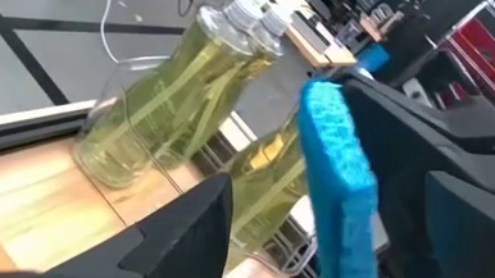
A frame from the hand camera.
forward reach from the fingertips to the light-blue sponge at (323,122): 1.9 centimeters
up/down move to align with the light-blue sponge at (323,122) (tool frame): up by 1.3 centimeters
